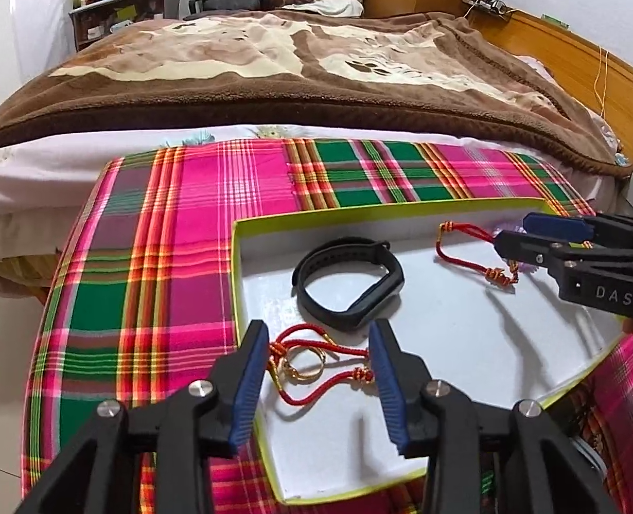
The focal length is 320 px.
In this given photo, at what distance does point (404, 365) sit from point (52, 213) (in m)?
0.491

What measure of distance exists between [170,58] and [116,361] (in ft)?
2.489

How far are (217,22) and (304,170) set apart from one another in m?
1.269

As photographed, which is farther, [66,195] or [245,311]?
[66,195]

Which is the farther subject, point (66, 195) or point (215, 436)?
point (66, 195)

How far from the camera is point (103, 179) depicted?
238 millimetres

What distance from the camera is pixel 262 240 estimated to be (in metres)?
0.190

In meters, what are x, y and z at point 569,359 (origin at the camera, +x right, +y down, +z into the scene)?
(0.187, 0.078, 0.169)

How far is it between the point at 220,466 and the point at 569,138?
33.76 inches

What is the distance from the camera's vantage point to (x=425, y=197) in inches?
10.55

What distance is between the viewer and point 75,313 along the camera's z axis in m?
0.152

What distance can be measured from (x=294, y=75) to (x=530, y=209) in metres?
0.500

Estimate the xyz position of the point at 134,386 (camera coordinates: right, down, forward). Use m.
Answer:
(-0.095, 0.069, 0.136)

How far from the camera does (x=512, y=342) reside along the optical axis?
177 mm

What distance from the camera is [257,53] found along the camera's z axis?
69.3 cm

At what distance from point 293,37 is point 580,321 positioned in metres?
1.144

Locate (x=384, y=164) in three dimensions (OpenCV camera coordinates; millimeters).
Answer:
(65, -88, 291)

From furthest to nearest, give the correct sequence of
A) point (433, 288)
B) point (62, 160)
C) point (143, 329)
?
1. point (62, 160)
2. point (433, 288)
3. point (143, 329)

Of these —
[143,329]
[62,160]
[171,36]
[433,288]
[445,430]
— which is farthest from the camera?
[171,36]

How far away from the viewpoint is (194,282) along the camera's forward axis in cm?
18.6

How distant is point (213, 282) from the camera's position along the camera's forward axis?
0.187 metres

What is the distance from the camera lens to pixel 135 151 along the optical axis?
1.133 ft

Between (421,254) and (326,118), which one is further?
(326,118)
